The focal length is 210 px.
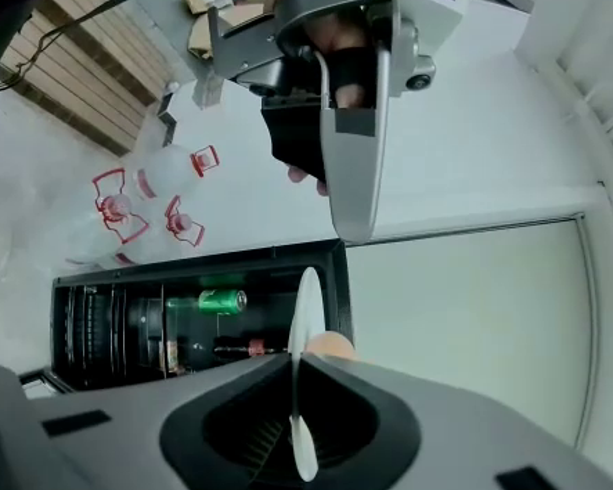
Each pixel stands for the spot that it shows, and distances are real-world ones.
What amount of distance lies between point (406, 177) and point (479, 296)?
650 mm

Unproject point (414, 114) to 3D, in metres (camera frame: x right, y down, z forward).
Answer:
(0.542, -0.652, 0.886)

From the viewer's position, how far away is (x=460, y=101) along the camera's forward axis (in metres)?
0.855

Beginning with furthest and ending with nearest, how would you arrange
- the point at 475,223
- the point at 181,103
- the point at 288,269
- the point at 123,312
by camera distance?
the point at 181,103, the point at 475,223, the point at 123,312, the point at 288,269

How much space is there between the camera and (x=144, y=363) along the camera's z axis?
636mm

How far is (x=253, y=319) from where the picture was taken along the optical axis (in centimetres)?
57.8

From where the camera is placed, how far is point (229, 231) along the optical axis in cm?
91.9

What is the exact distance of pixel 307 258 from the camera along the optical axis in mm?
313

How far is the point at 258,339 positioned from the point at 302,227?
0.487m

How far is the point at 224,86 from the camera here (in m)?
1.181

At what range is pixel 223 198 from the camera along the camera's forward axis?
0.967 meters

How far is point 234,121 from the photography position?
1.080m

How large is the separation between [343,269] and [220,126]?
1221mm

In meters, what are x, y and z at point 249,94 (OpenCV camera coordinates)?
(-0.346, -0.940, 1.115)

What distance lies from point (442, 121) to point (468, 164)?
265mm

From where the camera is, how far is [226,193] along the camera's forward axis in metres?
0.969

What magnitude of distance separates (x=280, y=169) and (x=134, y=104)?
0.927 metres

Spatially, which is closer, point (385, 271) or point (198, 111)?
point (385, 271)

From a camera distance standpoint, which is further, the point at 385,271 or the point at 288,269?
the point at 385,271

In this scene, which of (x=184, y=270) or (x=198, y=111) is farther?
(x=198, y=111)

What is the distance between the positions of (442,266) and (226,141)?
1278mm

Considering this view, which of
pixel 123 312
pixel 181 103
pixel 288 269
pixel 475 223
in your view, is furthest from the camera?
pixel 181 103

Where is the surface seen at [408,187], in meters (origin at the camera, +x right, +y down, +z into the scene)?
(0.422, -0.236, 0.802)
